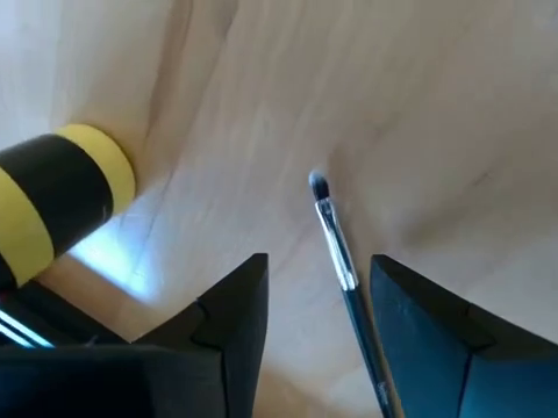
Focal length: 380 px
Can you estimate how far the black label at (55, 188) is from the brush at (336, 249)? Round it.
=> approx. 0.08 m
Let me know the depth of the black label at (55, 188). Round it.
=> approx. 0.11 m
is the spot at (59, 59) more distant from the lens than the spot at (537, 202)
=> yes
Can you estimate how far the spot at (59, 59) is from the spot at (537, 202)? Round it.
=> approx. 0.14 m
How far is it from the spot at (63, 35) over to the spot at (173, 196)? Round it.
=> approx. 0.06 m
Depth of the spot at (373, 369) from the viewer? Round it.
=> approx. 0.13 m
What distance separates the spot at (392, 223) from the spot at (373, 369)? Round it.
=> approx. 0.06 m
